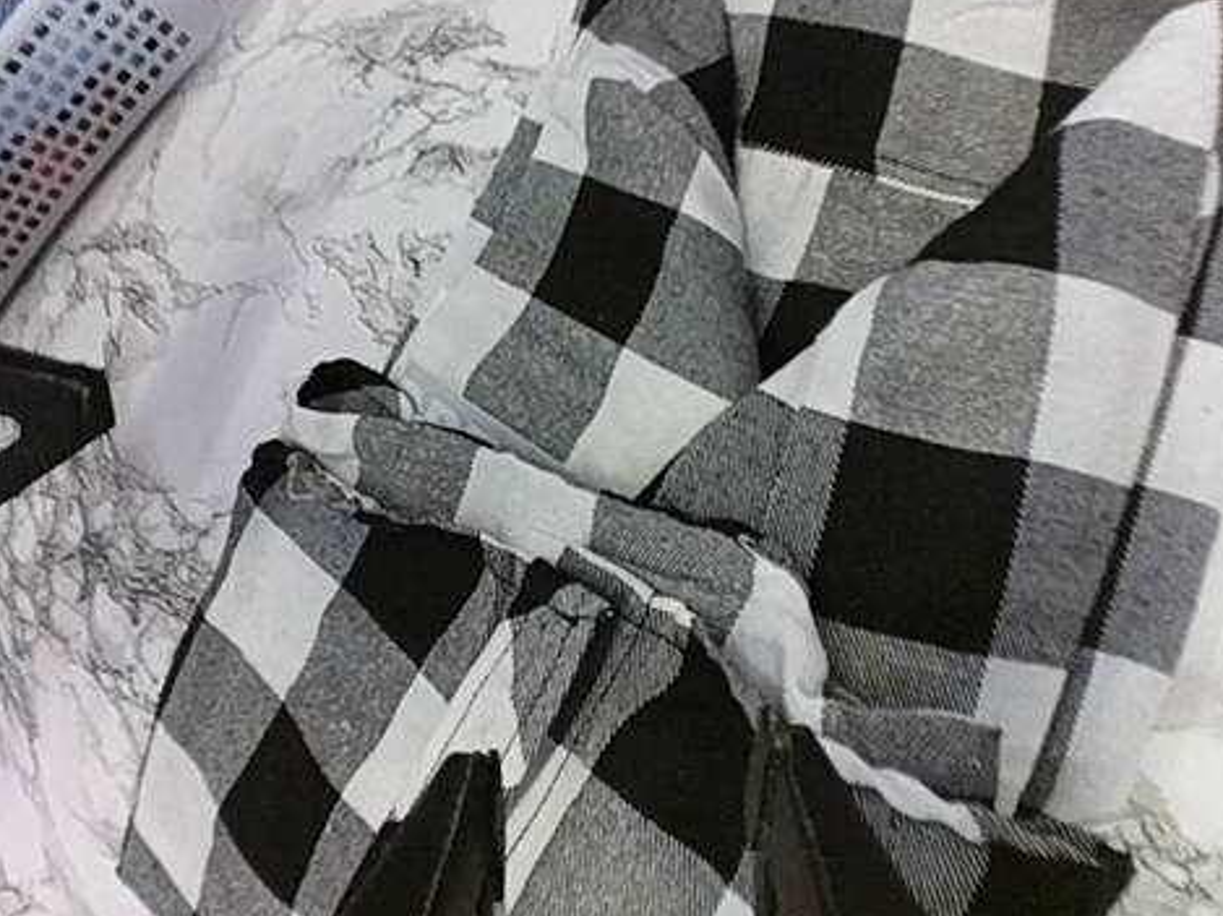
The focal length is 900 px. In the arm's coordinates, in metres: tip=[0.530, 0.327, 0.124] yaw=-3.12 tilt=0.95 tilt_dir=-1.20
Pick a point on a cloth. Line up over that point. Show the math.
Cloth: at (814, 392)
Going straight down, the gripper lands at: (813, 742)
Error right in the picture: about 0.013 m
Error up in the picture: about 0.072 m
Picture right, in the arm's axes = (cos(yaw), sin(yaw)) = (cos(-3.12), sin(-3.12)) = (-1.000, -0.022)
Picture up, in the arm's axes = (-sin(yaw), cos(yaw)) = (0.022, -1.000)
Move = error right * picture right + error up * picture up = 0.013 * (-1.000, -0.022) + 0.072 * (0.022, -1.000) = (-0.011, -0.072) m
Target = tip + move = (0.530, 0.327) + (-0.011, -0.072) = (0.519, 0.255) m
Length of the move = sqrt((-0.011)^2 + (-0.072)^2) = 0.073 m
Already lined up (within 0.02 m)? 0.073 >= 0.02, so no
